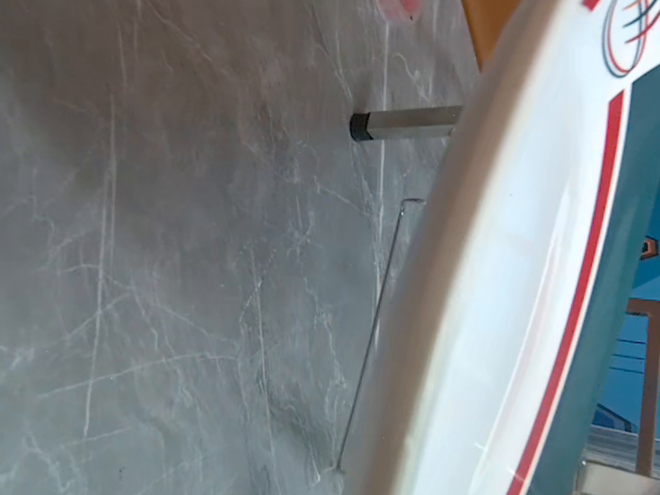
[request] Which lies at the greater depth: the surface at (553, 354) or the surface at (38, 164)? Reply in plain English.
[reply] Ranking the surface at (553, 354) and the surface at (38, 164) by depth, the farther comes out as the surface at (38, 164).
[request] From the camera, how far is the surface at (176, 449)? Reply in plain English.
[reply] The distance between the camera and the surface at (176, 449) comes out to 10.5 inches.
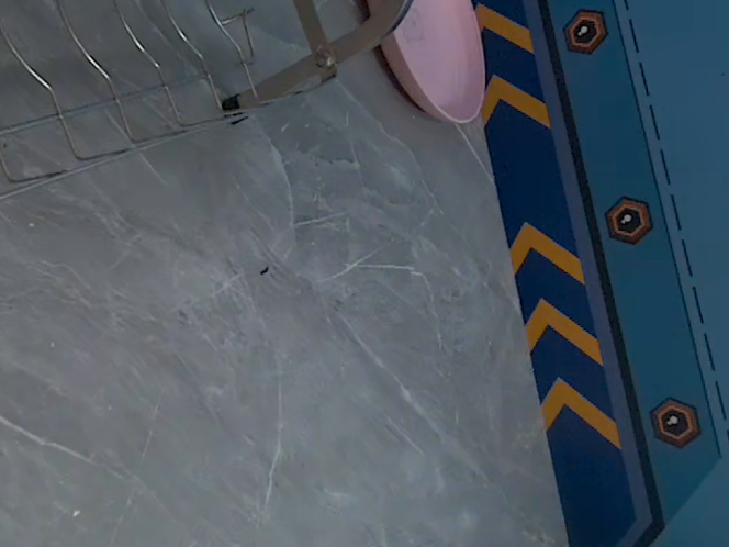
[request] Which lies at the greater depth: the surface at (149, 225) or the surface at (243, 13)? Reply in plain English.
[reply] Ranking the surface at (149, 225) and the surface at (243, 13) by depth, the farther comes out as the surface at (243, 13).
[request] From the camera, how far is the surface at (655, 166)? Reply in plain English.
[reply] The distance between the camera and the surface at (655, 166) comes out to 31.4 inches.
